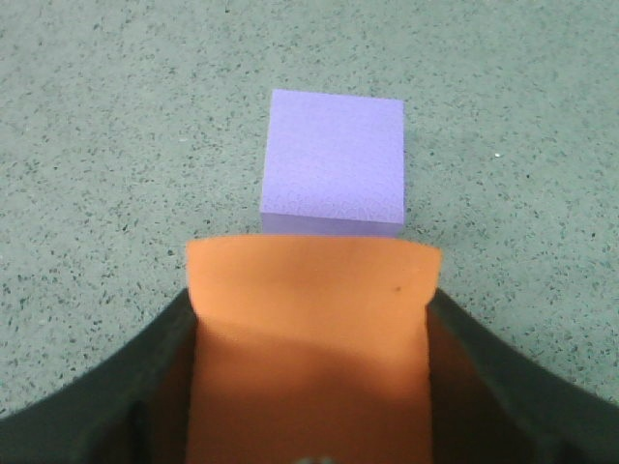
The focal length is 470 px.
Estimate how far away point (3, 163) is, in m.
0.261
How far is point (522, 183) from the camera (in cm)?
27.3
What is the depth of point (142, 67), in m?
0.289
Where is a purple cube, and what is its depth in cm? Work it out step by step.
Pixel: (334, 164)
Opposite edges: (265, 161), (404, 165)
Apparent size = sqrt((404 - 265)**2 + (165 - 161)**2) = 139 px
True size ~ 6.0 cm
Depth = focal length * true size / apparent size = 470 * 6.0 / 139 = 20.3 cm
